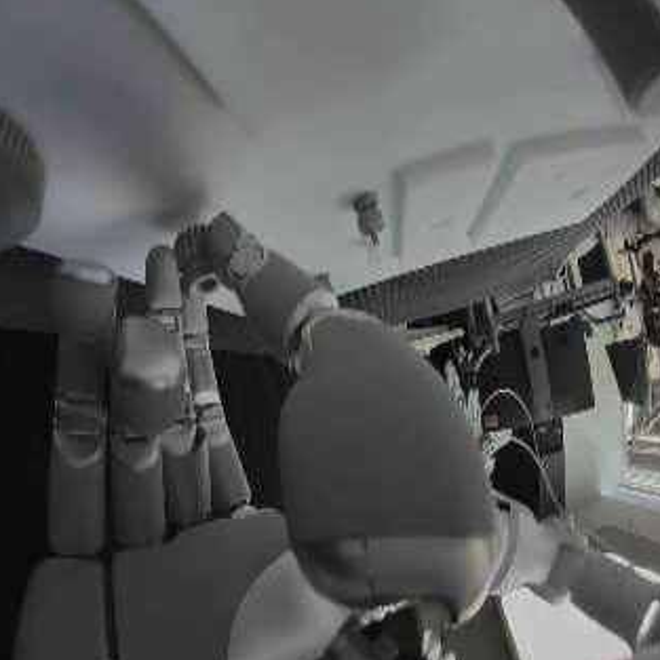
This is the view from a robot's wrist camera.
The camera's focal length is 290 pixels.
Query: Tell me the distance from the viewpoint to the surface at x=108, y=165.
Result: 7.0 cm
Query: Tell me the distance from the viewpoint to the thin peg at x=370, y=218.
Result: 14.2 cm
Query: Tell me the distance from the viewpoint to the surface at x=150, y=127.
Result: 6.7 cm
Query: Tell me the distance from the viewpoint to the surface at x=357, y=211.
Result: 14.8 cm
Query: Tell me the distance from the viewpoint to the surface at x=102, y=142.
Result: 6.1 cm
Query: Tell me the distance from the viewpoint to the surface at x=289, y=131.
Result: 9.2 cm
